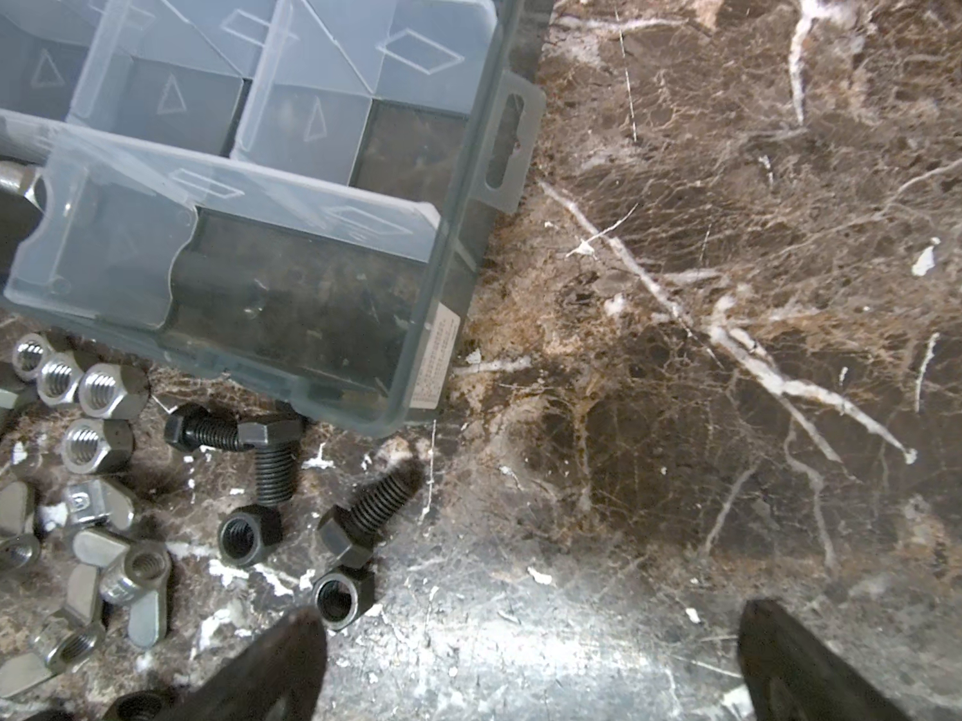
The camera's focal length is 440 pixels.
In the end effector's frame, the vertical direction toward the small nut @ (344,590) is down.
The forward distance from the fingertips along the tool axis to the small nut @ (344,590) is 63 mm.
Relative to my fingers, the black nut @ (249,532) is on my left.
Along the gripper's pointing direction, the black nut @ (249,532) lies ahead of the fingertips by 82 mm.
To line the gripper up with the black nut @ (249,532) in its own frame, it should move 123 mm left and 54 mm down.
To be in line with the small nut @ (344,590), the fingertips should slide 77 mm left.
